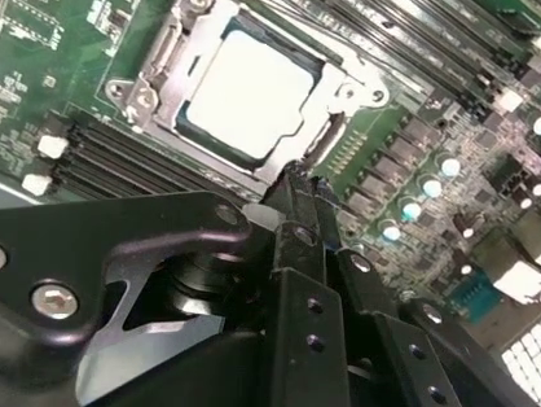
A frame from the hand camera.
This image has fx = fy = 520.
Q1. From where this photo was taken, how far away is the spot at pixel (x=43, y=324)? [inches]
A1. 2.5

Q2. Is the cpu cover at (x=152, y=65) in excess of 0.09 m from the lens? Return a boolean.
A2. True

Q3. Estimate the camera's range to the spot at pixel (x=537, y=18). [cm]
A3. 18.2

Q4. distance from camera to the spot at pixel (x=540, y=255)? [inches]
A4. 8.9

